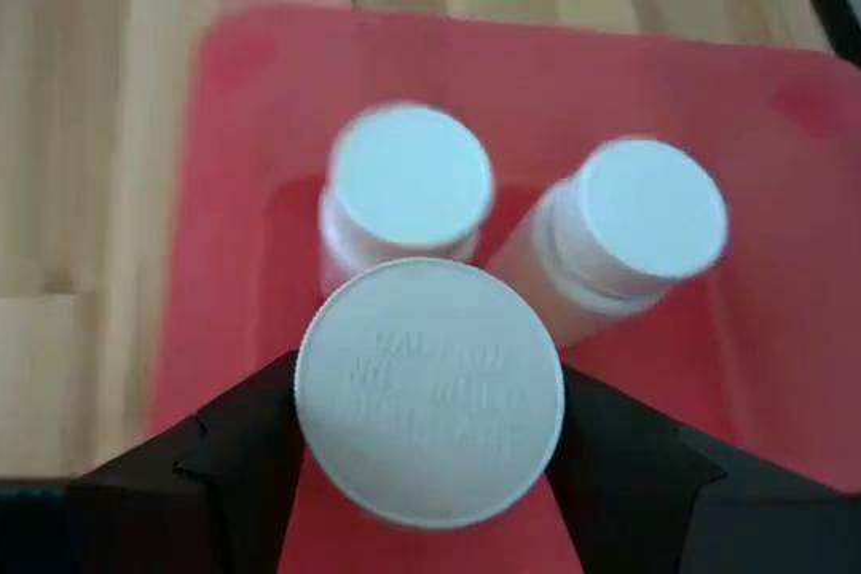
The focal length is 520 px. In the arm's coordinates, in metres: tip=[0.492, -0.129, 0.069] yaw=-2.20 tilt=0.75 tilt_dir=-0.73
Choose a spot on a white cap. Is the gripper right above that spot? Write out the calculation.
White cap: at (431, 391)
Where the gripper would land: (427, 381)
Error right in the picture ≈ -0.005 m
Error up in the picture ≈ -0.007 m
Picture right, in the arm's axes = (cos(yaw), sin(yaw)) = (cos(-2.20), sin(-2.20)) = (-0.589, -0.808)
Picture up, in the arm's axes = (-sin(yaw), cos(yaw)) = (0.808, -0.589)
Move = error right · picture right + error up · picture up = -0.005 · (-0.589, -0.808) + (-0.007) · (0.808, -0.589) = (-0.003, 0.008) m
New position = tip + move = (0.492, -0.129) + (-0.003, 0.008) = (0.489, -0.121) m
Length of the move = √((-0.003)² + 0.008²) = 0.009 m
Lined up (within 0.02 m)? 0.009 < 0.02, so yes
